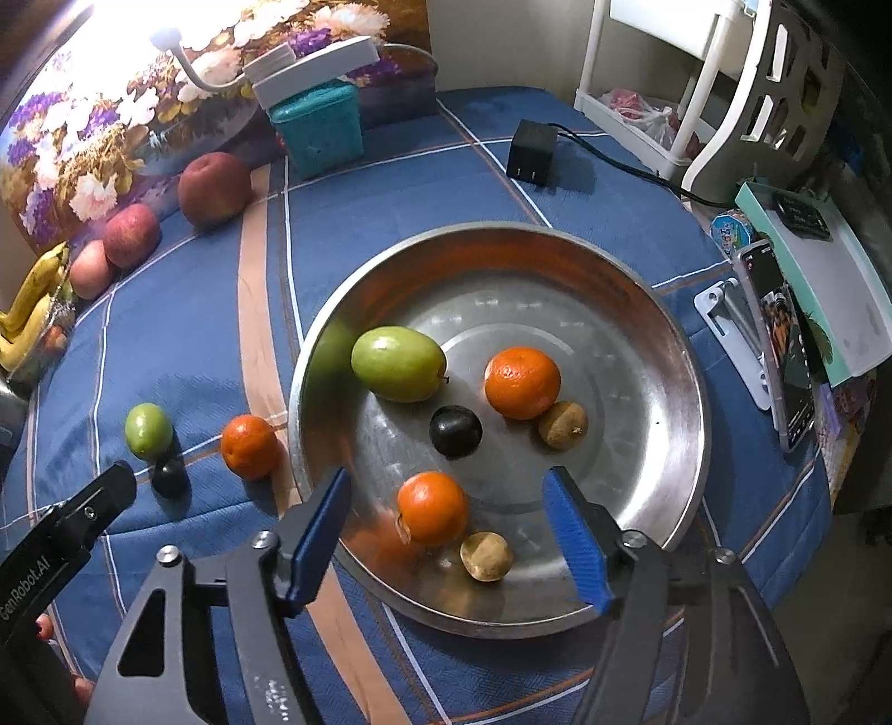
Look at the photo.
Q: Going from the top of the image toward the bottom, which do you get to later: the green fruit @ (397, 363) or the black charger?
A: The green fruit
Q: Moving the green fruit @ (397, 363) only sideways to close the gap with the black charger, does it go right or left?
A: Right
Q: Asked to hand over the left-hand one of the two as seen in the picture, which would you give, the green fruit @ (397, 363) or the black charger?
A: The green fruit
